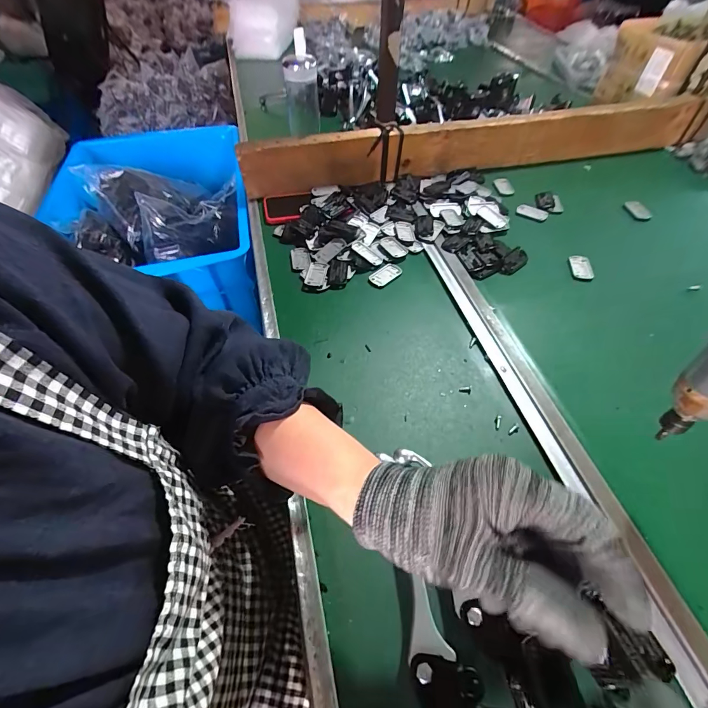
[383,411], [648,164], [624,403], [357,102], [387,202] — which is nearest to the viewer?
[383,411]

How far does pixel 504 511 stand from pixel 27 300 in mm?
247

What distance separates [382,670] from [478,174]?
0.755 m

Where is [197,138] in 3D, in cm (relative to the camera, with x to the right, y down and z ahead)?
(-39.2, -54.0, 91.3)

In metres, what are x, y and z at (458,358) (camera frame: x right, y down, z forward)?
(0.130, 0.006, 0.453)

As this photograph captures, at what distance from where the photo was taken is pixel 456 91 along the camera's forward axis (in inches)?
32.96

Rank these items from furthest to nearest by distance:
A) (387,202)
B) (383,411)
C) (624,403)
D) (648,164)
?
(648,164) → (387,202) → (624,403) → (383,411)

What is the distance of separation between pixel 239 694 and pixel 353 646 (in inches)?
5.02

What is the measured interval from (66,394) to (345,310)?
0.356 m

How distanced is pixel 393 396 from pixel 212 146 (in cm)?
85.6

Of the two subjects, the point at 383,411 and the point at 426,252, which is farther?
the point at 426,252

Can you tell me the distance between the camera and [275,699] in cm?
35.0

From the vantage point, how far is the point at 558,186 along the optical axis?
69.8 centimetres

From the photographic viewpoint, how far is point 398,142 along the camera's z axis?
0.654 m

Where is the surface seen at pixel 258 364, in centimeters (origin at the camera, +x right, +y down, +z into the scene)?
(-7.3, 0.8, 27.9)

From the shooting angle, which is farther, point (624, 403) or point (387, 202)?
point (387, 202)

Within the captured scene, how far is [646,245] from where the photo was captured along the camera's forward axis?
588 mm

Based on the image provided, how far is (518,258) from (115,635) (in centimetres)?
59.4

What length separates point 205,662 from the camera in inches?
9.45

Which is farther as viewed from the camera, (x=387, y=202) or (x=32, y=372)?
(x=387, y=202)

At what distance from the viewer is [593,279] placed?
538 mm

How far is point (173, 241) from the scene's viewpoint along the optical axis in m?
0.709

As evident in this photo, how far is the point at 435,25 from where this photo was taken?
128.5 cm
